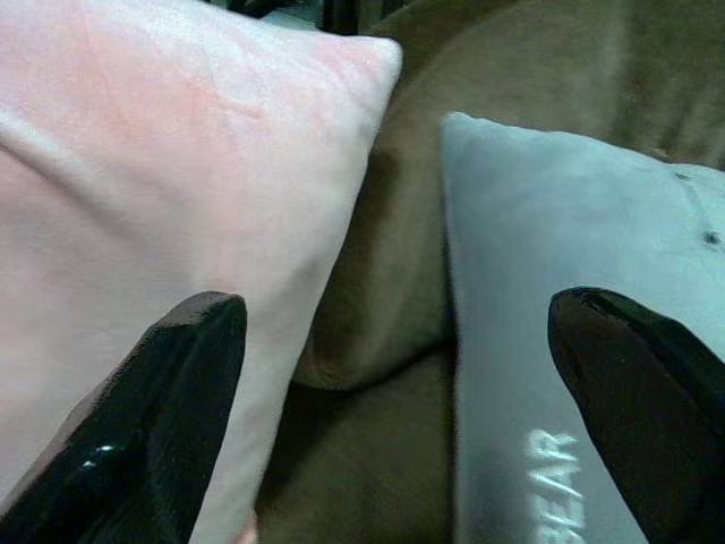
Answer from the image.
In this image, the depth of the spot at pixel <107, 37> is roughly 14.3 cm.
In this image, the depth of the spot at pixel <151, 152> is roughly 14.9 cm.
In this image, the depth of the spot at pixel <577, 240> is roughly 29.8 cm.
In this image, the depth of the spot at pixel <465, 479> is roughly 28.5 cm.
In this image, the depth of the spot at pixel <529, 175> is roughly 33.0 cm.
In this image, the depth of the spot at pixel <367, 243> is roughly 36.7 cm.
